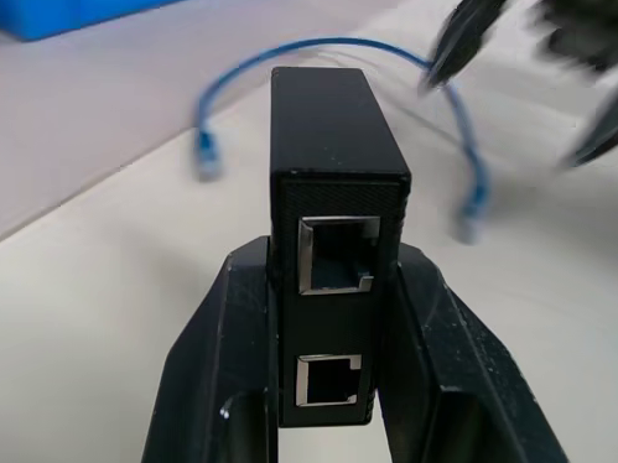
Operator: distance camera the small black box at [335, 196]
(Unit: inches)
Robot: ~2.7 inches
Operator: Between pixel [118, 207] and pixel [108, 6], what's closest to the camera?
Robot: pixel [118, 207]
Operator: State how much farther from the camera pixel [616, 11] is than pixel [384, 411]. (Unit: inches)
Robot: ~4.9 inches
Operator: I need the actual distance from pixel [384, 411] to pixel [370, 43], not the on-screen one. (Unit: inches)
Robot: ~14.7 inches
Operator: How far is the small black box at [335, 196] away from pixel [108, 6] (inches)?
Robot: ~15.4 inches
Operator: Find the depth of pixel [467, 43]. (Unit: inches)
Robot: ~10.1 inches
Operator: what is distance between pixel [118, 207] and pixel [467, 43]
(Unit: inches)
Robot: ~7.7 inches
